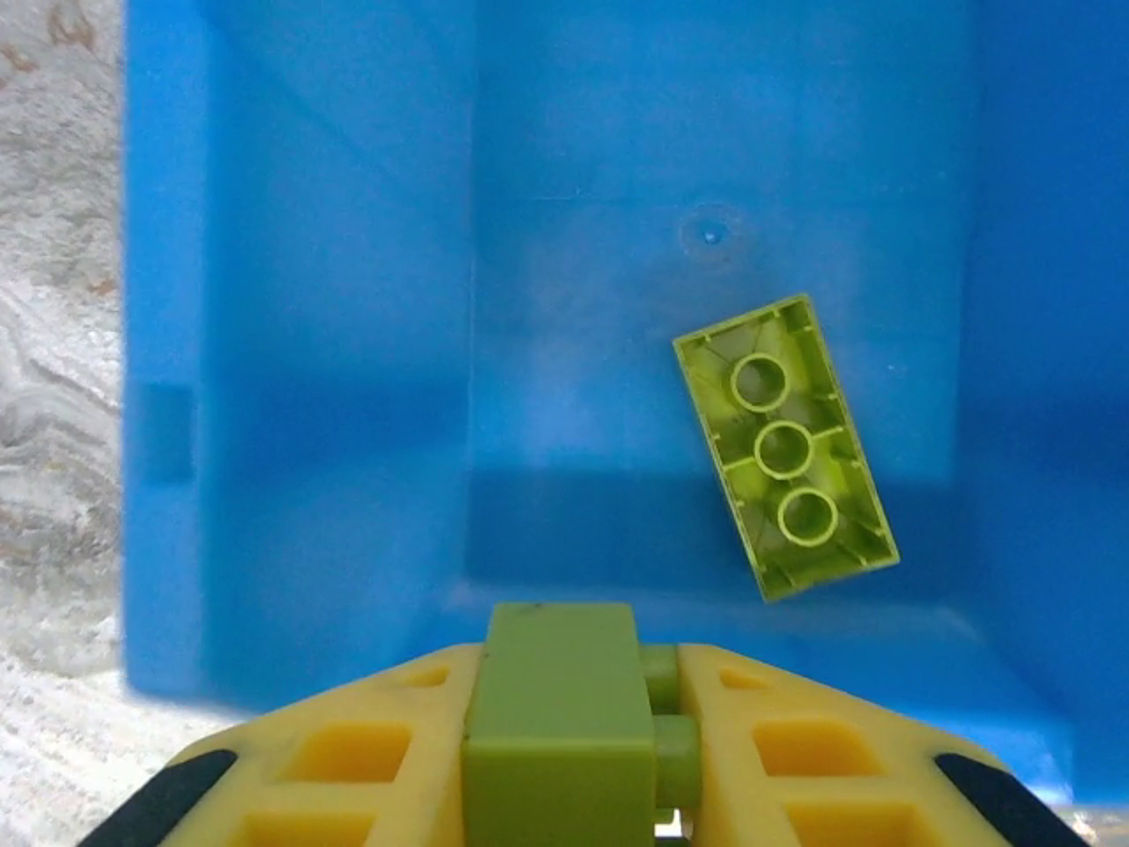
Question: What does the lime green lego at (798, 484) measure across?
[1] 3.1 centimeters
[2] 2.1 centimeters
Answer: [1] 3.1 centimeters

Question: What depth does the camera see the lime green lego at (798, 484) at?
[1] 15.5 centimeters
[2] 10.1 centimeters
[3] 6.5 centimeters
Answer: [1] 15.5 centimeters

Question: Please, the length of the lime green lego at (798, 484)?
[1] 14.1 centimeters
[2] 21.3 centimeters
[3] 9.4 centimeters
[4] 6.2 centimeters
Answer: [4] 6.2 centimeters

